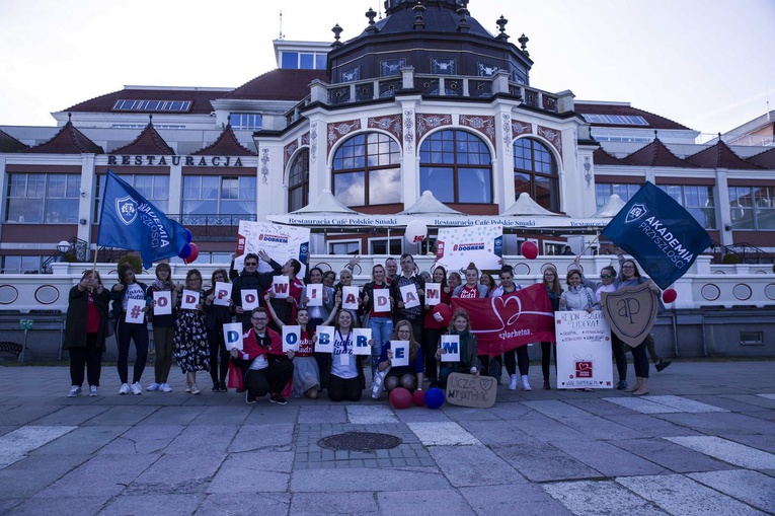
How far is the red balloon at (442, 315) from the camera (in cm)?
878.9
